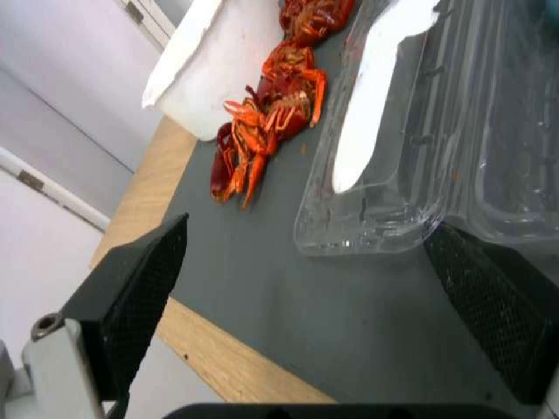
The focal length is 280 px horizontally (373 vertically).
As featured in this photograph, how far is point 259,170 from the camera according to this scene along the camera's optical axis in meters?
0.273

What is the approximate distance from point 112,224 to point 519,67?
72.4 cm

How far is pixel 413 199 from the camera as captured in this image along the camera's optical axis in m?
0.147

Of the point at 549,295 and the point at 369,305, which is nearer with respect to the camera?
the point at 549,295

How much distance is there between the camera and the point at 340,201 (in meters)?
0.191

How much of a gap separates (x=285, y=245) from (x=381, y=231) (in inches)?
3.21

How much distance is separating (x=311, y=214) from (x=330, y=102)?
88 millimetres

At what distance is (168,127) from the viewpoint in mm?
655

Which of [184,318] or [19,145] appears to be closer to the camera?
[184,318]

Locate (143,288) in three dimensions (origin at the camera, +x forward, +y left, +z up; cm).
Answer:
(8.3, 4.0, -1.7)

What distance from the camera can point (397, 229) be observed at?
0.493 feet

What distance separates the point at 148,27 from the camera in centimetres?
79.6

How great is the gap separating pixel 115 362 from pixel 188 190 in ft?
1.141

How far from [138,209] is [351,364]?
509mm

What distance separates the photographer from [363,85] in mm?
194

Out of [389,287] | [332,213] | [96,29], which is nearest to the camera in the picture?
[389,287]

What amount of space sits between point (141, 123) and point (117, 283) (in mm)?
913

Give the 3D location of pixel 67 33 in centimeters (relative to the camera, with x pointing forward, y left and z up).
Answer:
(73.7, 56.4, 35.4)

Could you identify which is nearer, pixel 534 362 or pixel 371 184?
pixel 534 362

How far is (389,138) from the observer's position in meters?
0.165

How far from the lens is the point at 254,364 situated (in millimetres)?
194

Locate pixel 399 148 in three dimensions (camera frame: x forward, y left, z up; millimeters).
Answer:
(160, -68, 27)

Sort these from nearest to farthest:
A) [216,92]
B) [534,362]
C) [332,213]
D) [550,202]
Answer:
[534,362]
[550,202]
[332,213]
[216,92]
